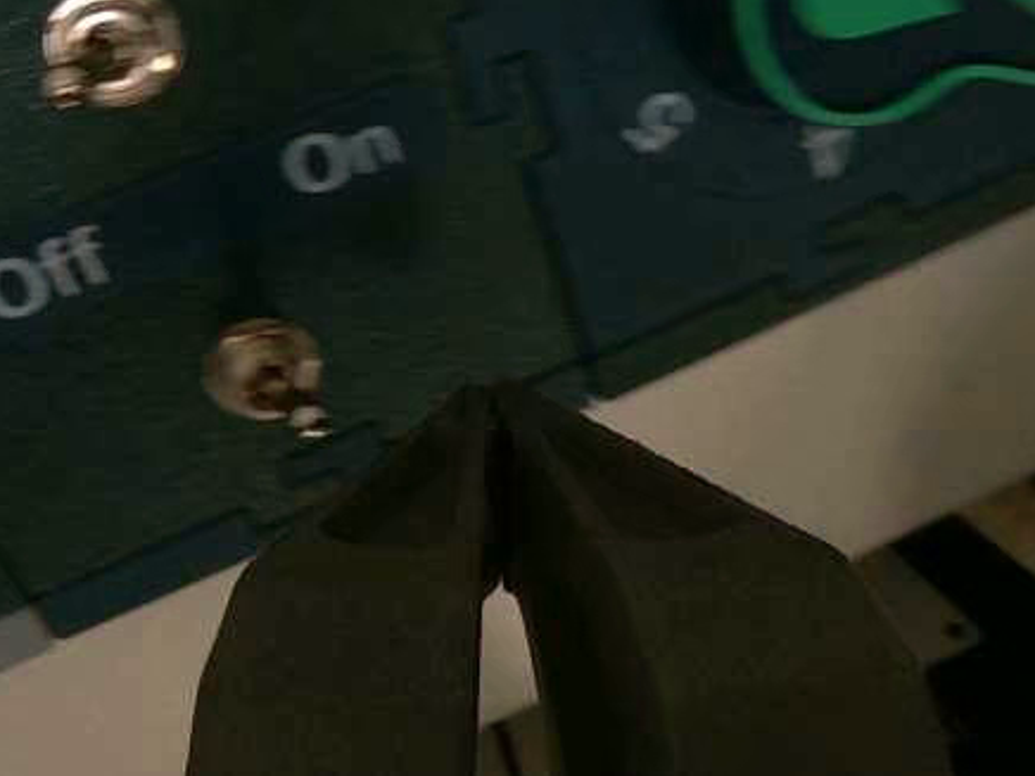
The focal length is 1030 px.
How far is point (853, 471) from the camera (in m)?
0.318
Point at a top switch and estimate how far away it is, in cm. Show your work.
Pixel: (112, 46)
Endpoints: (41, 45), (183, 45)
Span in pixels = 183 - 41 = 142 px
Real span ≈ 1.9 cm
Distance from the camera = focal length × real span / span in pixels = 1030 × 1.9 / 142 = 13.8 cm
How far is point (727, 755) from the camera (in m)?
0.069
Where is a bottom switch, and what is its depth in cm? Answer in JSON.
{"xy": [262, 371], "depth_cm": 15.9}
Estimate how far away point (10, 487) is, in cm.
15.8
